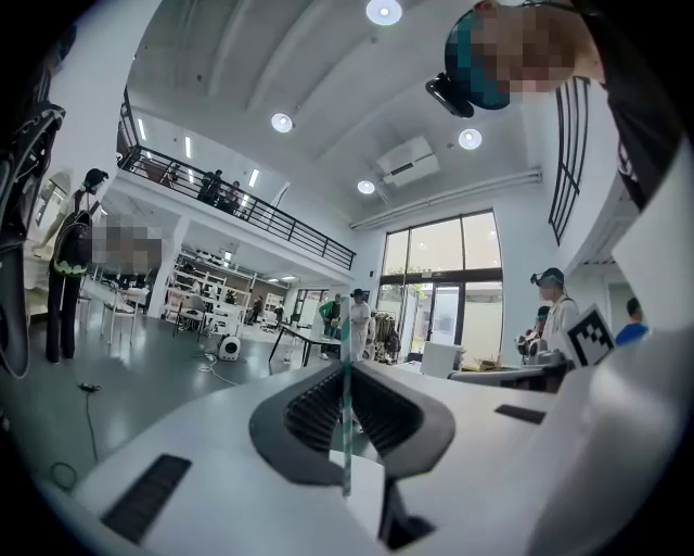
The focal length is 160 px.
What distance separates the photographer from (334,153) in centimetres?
428.2

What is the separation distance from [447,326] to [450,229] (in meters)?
2.54

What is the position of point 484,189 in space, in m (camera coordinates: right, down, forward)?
(3.454, -2.222, 3.017)

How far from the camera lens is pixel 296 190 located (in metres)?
5.12

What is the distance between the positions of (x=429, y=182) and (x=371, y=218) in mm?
2152

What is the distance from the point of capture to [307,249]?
4646mm

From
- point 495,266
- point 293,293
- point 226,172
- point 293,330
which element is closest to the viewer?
point 293,330

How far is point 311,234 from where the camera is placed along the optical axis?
202.14 inches

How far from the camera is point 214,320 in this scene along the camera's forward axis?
9.432 feet

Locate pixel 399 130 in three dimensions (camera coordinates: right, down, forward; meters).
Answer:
(1.391, -3.779, 3.197)

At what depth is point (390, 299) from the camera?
4629 mm

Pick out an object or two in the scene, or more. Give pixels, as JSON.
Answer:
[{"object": "thin green-and-white striped straw", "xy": [345, 434]}]

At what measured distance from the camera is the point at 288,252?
14.147 feet

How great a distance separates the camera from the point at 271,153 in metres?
4.07

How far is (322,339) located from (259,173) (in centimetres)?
626.6

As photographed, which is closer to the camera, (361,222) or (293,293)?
(361,222)

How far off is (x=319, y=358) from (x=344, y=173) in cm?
563.7

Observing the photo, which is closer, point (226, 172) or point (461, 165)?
point (461, 165)
